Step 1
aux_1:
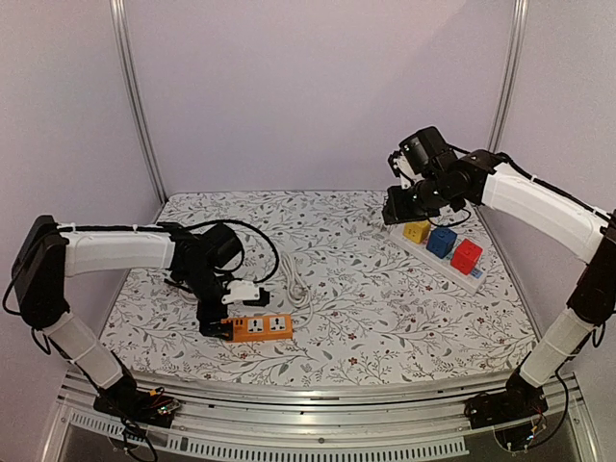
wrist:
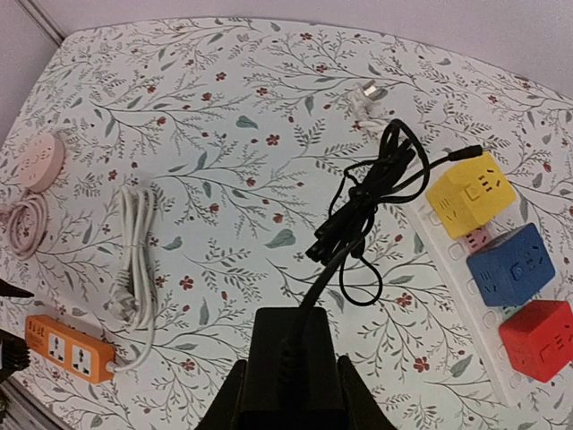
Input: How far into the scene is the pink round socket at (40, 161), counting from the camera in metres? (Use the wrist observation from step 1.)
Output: 0.381 metres
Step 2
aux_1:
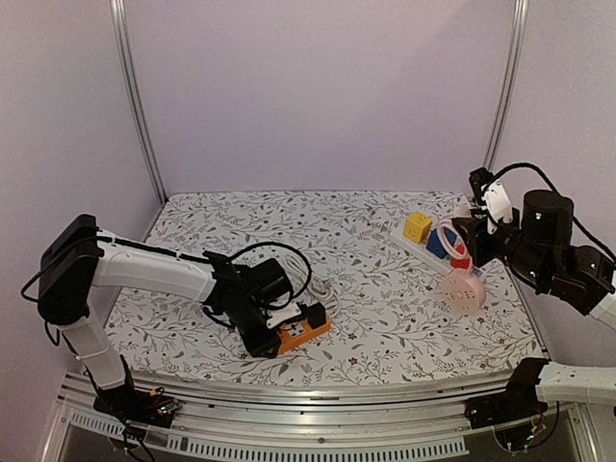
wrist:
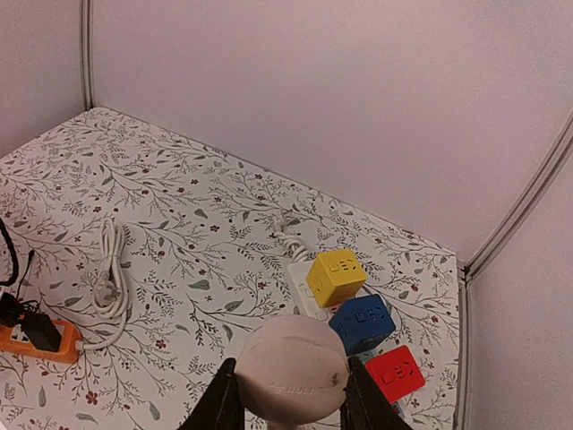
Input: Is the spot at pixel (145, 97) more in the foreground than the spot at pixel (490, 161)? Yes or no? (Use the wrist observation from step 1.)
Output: No
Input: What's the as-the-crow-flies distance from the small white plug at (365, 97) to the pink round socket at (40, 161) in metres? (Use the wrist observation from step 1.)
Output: 0.503 metres
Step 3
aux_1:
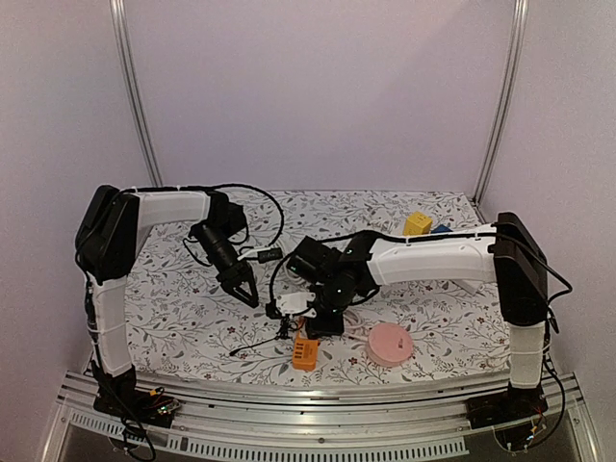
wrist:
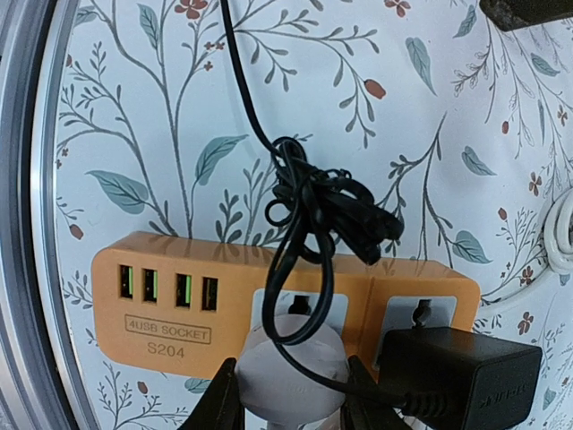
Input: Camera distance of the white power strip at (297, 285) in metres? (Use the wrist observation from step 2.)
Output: 0.454 metres
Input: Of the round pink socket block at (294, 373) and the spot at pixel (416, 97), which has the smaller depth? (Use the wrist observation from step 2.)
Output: The round pink socket block at (294, 373)
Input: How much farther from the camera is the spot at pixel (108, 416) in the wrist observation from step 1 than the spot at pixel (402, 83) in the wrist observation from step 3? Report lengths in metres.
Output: 0.161 metres
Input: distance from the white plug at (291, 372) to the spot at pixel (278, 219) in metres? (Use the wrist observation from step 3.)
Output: 0.067 metres
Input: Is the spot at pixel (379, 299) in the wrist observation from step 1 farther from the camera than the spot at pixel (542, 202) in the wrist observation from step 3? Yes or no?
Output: Yes
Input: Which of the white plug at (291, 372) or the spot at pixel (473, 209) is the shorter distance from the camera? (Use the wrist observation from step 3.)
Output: The white plug at (291, 372)
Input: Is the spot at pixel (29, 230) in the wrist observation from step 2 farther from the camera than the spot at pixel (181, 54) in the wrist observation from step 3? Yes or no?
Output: Yes
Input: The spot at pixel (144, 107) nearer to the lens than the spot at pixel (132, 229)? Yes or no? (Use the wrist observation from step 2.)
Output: No
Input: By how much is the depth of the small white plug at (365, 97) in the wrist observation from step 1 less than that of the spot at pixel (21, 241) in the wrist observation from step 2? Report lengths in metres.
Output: 0.054 metres
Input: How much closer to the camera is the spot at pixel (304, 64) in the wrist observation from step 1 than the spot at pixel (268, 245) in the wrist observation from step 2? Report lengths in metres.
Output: 0.138 metres
